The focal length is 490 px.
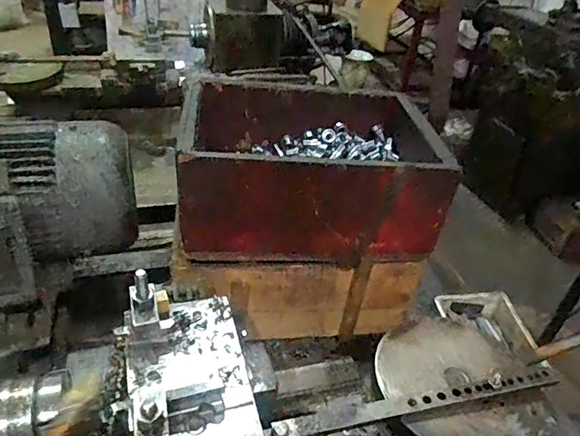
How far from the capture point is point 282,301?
0.706m

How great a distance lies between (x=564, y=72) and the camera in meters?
1.888

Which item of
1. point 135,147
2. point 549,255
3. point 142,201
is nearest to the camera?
point 142,201

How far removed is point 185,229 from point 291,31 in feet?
2.750

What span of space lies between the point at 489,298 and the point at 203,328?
52.9 centimetres

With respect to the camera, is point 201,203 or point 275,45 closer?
point 201,203

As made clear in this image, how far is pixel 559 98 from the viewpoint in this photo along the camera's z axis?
196.8 centimetres

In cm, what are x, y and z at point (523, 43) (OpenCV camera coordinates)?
(102.7, -77.1, 214.1)

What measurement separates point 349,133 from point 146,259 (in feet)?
1.408

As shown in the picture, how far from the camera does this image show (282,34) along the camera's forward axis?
1.256 metres

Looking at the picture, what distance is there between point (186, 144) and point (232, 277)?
0.640 feet

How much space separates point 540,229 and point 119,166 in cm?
224.1

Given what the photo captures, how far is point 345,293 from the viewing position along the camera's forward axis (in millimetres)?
721

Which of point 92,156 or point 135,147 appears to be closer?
point 92,156

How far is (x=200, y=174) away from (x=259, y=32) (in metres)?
0.769

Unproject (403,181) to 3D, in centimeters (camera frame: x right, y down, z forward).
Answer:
(14.1, -4.5, 60.5)

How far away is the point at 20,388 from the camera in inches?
15.09

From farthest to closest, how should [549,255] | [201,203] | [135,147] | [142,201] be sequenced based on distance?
[549,255]
[135,147]
[142,201]
[201,203]

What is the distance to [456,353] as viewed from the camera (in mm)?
605

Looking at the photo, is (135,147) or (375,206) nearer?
(375,206)

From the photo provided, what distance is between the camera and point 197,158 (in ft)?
1.835

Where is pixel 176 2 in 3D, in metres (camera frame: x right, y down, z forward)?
(-0.616, -1.168, 2.638)

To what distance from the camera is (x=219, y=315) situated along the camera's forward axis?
53.3 cm
